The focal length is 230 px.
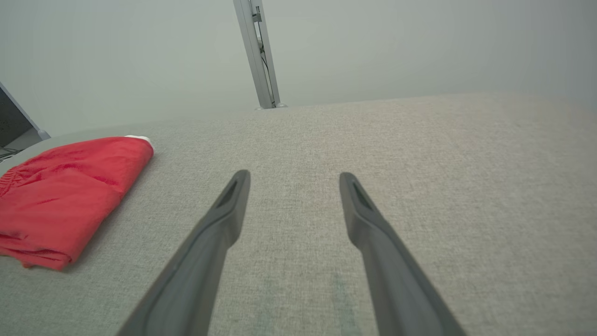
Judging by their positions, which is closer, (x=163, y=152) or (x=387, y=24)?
(x=163, y=152)

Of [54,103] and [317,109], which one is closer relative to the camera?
[317,109]

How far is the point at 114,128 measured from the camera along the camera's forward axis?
1.526ft

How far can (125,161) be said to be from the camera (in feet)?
0.83

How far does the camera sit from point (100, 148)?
10.31 inches

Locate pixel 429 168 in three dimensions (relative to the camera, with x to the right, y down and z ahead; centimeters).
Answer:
(12.7, 0.3, 21.9)

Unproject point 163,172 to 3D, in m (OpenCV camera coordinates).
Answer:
(-0.162, 0.008, 0.274)

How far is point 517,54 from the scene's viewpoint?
0.53 meters

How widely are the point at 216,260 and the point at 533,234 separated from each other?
0.701 feet

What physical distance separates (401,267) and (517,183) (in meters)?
0.21

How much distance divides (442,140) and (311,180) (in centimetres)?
15.6

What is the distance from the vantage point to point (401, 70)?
60.4cm

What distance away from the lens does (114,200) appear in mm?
224

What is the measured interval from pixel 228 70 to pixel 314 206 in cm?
58.8

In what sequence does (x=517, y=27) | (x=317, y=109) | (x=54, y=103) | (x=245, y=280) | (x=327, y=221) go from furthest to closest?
(x=54, y=103), (x=517, y=27), (x=317, y=109), (x=327, y=221), (x=245, y=280)

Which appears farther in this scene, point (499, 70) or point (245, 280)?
point (499, 70)

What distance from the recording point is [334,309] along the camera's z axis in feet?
0.46

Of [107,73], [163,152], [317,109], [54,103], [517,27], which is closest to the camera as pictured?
[163,152]

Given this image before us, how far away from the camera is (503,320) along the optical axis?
123mm

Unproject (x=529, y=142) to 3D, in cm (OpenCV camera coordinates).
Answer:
(24.7, -2.4, 23.3)

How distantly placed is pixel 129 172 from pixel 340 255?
24.1 cm

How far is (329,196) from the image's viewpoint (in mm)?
206

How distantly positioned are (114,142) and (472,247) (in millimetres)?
373
